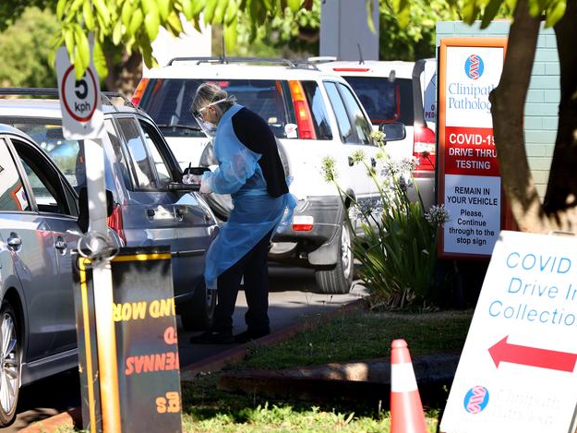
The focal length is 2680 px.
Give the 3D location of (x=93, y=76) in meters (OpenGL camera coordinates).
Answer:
(-0.86, 0.62, -11.77)

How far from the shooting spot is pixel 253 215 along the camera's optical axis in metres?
19.6

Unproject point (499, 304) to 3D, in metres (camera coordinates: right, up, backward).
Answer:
(0.94, -0.39, -11.91)

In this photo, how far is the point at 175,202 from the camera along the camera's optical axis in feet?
63.5

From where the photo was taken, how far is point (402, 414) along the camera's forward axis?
1117 cm

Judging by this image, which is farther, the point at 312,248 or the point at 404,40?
the point at 404,40

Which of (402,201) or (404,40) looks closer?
(402,201)

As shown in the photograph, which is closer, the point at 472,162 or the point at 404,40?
the point at 472,162

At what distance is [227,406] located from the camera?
14327 millimetres

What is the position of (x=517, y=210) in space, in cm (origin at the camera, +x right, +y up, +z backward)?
(100, 3, -1169)

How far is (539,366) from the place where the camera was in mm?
11609

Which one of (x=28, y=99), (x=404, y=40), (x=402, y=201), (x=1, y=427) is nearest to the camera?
(x=1, y=427)

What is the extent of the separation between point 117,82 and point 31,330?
4339cm

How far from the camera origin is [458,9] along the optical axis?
10399 millimetres

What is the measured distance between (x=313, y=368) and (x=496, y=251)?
3239mm

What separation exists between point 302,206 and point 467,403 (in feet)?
40.9

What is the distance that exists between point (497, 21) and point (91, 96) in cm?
963

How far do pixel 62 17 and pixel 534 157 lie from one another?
37.8ft

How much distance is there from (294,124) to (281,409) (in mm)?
10839

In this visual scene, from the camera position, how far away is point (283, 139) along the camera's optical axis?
24.2m

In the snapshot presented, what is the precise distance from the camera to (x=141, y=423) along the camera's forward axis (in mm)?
12210

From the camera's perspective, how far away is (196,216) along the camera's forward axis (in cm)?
2016

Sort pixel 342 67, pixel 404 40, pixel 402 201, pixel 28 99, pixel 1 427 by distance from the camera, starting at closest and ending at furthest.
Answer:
pixel 1 427
pixel 28 99
pixel 402 201
pixel 342 67
pixel 404 40
